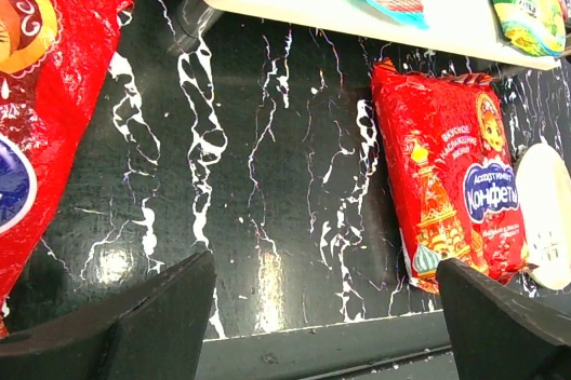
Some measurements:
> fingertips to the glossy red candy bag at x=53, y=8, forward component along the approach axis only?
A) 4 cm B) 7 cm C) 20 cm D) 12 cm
D
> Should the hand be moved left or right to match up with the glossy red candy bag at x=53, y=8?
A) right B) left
B
